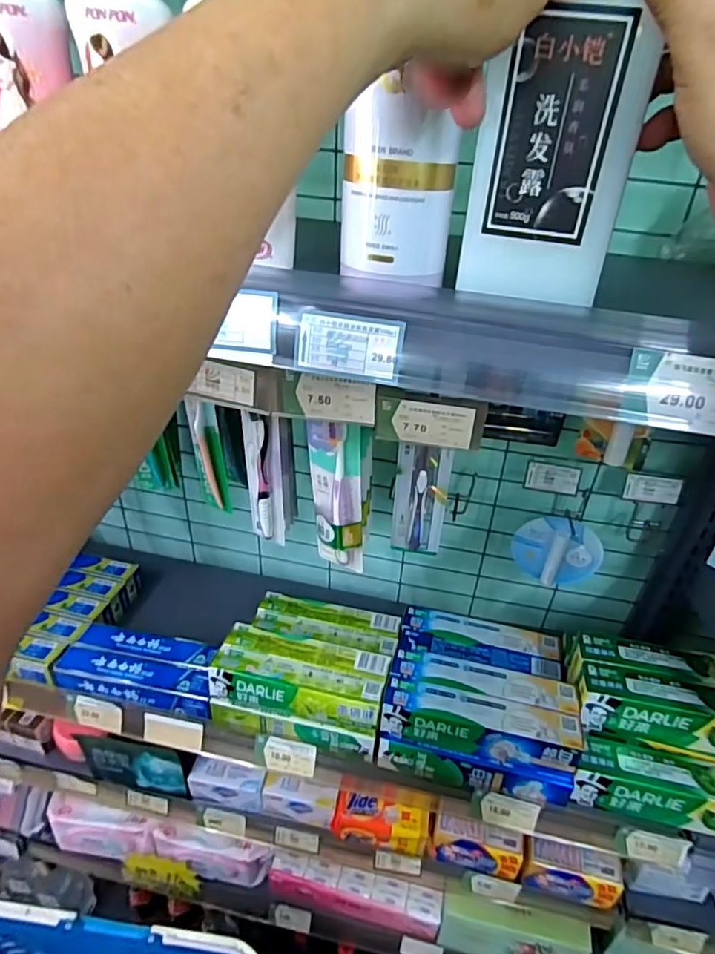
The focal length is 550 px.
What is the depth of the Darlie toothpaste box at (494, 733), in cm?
57.2
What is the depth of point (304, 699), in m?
0.57
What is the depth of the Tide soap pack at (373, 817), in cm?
70.8
